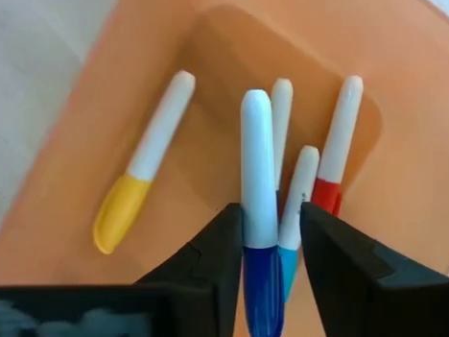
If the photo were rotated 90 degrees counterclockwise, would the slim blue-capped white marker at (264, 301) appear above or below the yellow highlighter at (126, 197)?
above
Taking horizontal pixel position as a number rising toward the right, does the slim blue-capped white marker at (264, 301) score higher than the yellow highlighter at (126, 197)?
yes
